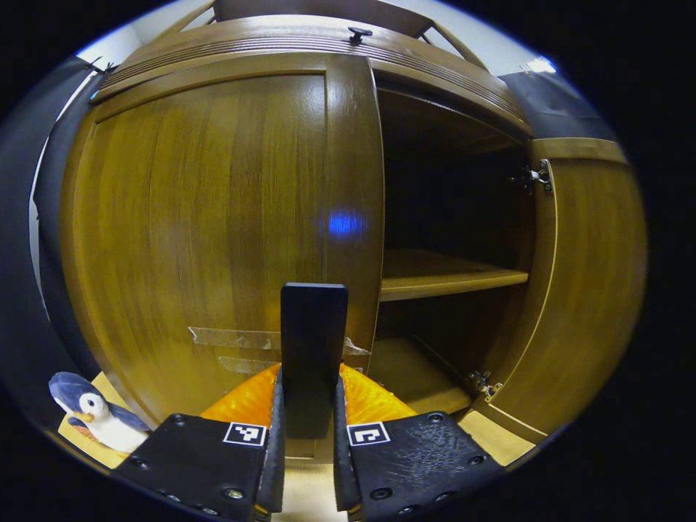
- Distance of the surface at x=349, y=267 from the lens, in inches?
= 6.3
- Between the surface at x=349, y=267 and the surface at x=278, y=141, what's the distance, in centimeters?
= 11.0
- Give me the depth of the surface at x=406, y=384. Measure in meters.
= 0.378
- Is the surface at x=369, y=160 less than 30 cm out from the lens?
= yep
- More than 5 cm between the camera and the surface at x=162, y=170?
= yep
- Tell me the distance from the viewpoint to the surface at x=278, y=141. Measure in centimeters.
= 13.1
